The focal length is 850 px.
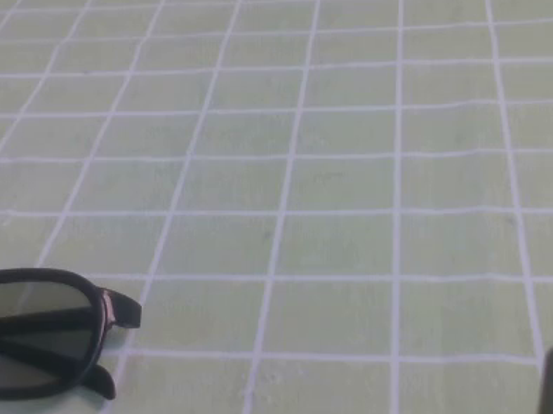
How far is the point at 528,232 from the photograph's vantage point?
341mm

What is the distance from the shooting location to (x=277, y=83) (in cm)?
45.0

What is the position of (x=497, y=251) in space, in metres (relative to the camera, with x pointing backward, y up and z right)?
(-0.334, -0.018, 0.087)

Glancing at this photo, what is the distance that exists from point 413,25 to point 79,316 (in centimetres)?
26.8

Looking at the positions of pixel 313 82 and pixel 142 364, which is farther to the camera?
pixel 313 82

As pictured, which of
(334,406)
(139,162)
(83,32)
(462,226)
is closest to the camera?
(334,406)

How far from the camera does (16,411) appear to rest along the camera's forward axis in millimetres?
296

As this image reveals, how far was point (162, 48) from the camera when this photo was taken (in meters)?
0.49

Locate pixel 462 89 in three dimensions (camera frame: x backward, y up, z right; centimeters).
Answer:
(-42.7, 5.8, 9.2)

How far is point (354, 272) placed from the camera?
1.092ft

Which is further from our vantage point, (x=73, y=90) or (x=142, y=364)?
(x=73, y=90)

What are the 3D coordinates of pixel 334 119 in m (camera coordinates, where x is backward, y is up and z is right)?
(-0.418, 0.042, 0.028)

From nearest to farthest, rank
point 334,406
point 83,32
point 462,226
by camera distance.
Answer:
point 334,406, point 462,226, point 83,32

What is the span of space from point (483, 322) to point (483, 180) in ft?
0.28

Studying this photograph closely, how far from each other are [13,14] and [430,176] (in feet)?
1.02

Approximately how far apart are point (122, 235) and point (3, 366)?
0.08 m

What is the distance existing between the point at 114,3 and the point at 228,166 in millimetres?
203

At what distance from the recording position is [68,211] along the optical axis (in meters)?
0.38

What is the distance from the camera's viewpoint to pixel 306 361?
300 mm

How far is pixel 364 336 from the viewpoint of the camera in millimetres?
306

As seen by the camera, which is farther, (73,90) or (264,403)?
(73,90)

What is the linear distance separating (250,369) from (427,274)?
80 mm

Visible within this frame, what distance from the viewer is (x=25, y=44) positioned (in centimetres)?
51.6
